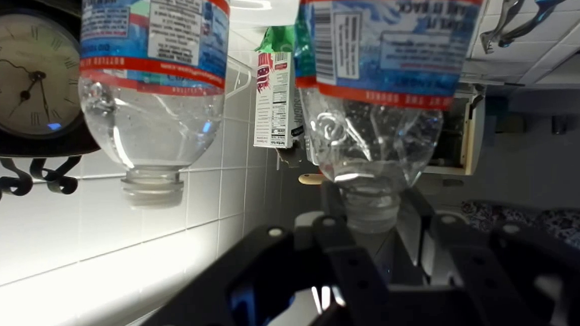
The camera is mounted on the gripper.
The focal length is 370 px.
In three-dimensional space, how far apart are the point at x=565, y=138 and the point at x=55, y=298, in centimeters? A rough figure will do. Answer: ~145 centimeters
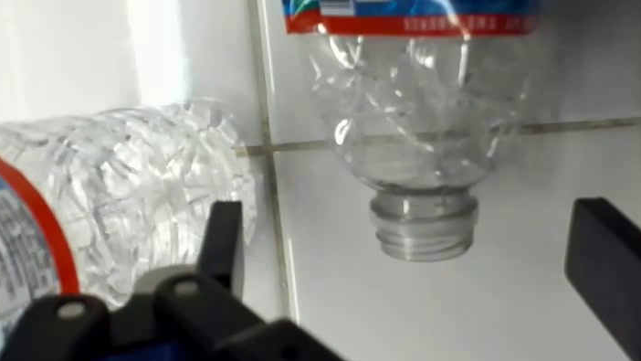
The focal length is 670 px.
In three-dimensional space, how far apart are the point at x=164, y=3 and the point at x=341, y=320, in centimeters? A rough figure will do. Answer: ~12 centimeters
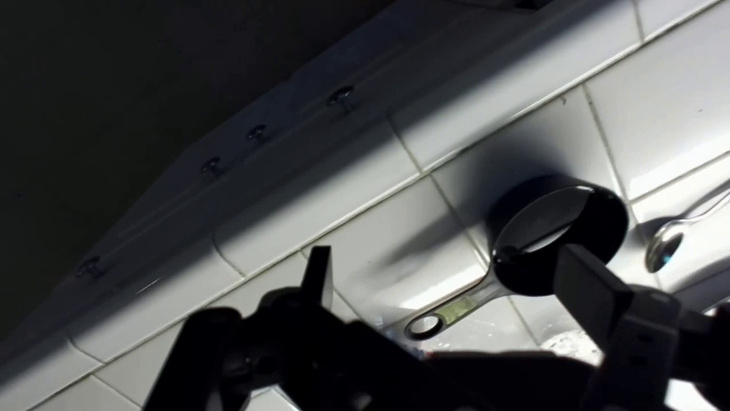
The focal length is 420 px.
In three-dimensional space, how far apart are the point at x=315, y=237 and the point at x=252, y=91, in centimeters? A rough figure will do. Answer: ~85 centimeters
